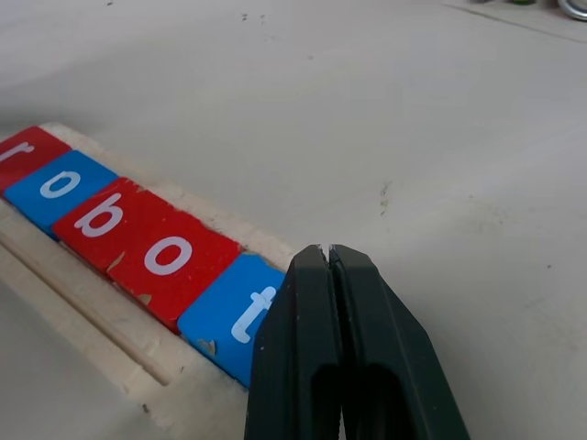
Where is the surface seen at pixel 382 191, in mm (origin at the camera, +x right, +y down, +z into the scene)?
(36, -11, 141)

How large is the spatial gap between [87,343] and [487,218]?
0.14m

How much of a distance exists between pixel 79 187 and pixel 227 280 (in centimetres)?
7.5

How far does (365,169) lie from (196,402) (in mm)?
105

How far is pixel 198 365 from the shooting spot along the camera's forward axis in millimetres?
94

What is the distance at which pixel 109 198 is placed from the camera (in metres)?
0.13

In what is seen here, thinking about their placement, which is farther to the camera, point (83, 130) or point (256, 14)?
point (256, 14)

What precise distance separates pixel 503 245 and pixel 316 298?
0.283 feet

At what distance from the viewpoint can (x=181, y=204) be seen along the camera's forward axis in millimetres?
137

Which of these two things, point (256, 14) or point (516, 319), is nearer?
point (516, 319)

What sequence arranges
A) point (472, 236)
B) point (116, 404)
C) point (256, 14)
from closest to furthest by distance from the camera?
point (116, 404) < point (472, 236) < point (256, 14)

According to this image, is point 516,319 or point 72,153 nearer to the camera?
point 516,319

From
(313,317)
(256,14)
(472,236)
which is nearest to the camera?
(313,317)

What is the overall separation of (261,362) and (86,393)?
6.1 centimetres

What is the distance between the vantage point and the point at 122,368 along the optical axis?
9.5cm

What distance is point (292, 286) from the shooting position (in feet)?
0.24

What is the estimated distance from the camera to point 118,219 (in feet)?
0.41

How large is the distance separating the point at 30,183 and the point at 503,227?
0.589 ft

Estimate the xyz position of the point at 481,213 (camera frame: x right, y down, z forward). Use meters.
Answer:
(0.070, -0.002, 0.132)

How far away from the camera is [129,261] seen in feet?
0.37

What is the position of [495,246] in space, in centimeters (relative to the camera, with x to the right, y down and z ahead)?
(7.0, 0.9, 12.3)

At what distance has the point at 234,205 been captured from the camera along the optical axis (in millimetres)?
141

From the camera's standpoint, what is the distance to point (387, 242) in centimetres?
12.6
